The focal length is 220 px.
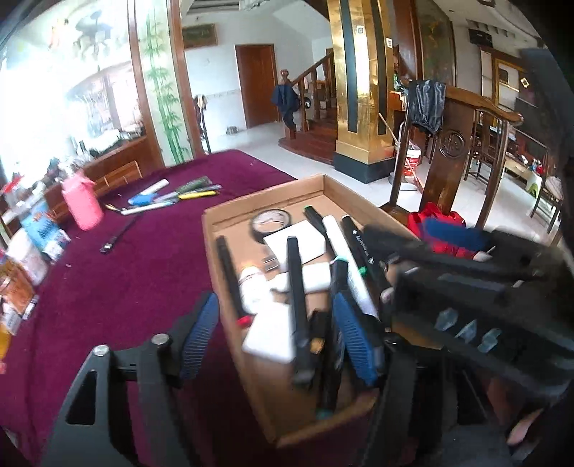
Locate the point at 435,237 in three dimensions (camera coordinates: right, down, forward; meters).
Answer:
(0.120, 0.001, 0.135)

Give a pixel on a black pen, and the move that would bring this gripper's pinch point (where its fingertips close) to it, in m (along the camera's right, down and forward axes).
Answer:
(118,234), offset (-0.316, -0.039, 0.236)

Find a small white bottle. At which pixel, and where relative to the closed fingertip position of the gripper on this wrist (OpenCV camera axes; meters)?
(253, 287), offset (-0.021, 0.015, 0.079)

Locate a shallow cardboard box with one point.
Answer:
[212,234]

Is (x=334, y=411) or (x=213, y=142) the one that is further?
(x=213, y=142)

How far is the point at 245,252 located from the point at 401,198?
1.91 m

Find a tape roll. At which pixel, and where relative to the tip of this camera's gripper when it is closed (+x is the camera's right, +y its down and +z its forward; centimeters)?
[271, 223], offset (-0.6, -5.3, 19.5)

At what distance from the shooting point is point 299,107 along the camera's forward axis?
2.90 m

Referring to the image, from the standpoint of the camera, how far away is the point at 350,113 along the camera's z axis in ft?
5.91

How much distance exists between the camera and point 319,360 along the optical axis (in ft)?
0.50

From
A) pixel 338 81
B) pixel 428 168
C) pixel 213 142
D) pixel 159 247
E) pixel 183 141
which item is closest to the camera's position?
pixel 159 247

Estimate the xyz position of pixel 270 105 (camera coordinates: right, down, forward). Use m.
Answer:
(-0.121, -3.023, 4.511)

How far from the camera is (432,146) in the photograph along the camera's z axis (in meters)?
2.29

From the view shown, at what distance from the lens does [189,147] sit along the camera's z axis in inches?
50.68

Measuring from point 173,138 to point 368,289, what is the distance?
140.0cm

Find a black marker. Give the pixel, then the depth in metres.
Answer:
[295,287], 0.187 metres

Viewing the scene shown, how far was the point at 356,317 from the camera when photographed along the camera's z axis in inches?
3.40

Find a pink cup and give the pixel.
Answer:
(81, 204)

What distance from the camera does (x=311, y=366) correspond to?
14.1 cm

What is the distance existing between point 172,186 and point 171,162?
0.92 meters

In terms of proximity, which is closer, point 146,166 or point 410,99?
point 410,99

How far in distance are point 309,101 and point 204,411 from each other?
147.96 inches

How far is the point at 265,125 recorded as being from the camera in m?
4.64
